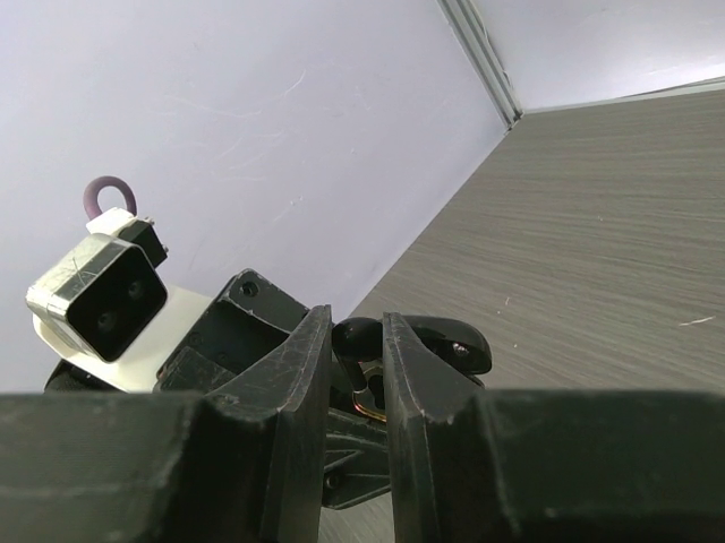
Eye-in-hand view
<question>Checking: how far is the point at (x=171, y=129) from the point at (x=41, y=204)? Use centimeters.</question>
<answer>18.1 centimeters</answer>
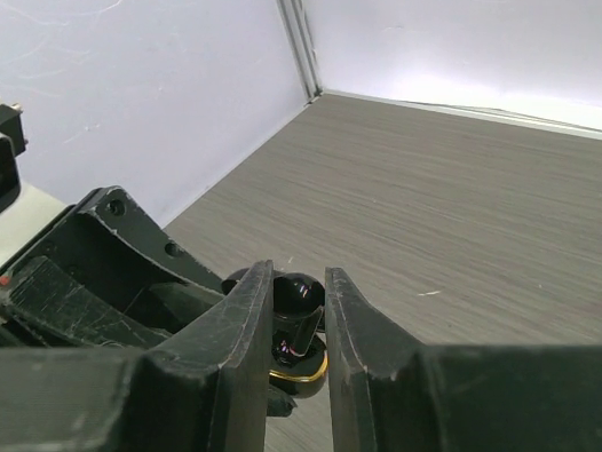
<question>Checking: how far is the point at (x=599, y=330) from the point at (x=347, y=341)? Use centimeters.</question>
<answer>42.6 centimeters</answer>
